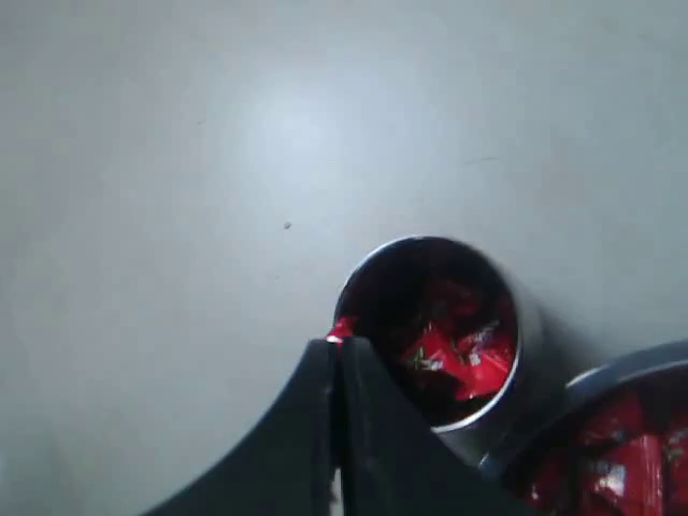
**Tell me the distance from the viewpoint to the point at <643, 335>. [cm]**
22 centimetres

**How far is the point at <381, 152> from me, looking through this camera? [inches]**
12 inches

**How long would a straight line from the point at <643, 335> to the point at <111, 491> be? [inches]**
11 inches

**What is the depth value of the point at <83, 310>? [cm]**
35 centimetres

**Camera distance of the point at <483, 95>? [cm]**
28 centimetres

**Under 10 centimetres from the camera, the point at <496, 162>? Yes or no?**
No

